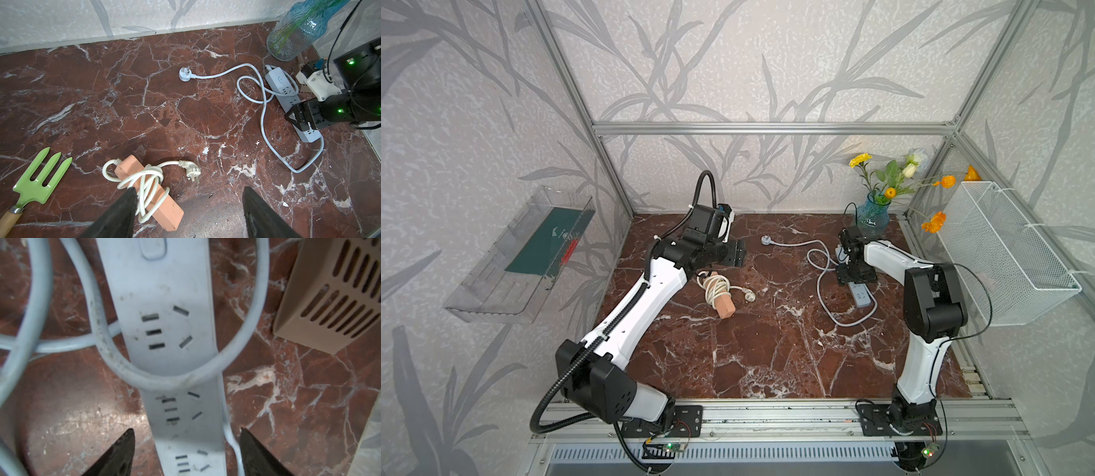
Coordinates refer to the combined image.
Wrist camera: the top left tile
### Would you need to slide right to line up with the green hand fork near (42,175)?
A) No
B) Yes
A) No

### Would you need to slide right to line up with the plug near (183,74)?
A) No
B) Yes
A) No

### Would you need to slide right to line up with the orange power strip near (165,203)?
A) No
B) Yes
A) No

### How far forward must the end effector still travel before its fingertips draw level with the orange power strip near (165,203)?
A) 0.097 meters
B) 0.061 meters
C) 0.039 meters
A) 0.097 meters

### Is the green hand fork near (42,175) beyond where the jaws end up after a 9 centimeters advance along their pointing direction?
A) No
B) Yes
B) Yes

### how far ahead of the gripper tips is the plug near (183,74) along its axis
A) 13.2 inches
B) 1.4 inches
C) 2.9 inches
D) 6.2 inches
A) 13.2 inches

